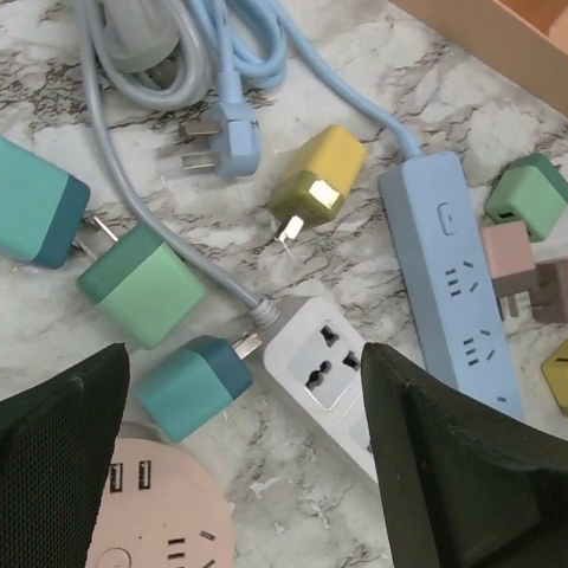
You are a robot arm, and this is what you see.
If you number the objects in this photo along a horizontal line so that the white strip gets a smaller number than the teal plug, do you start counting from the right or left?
Right

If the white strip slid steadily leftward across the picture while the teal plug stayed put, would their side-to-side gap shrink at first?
Yes

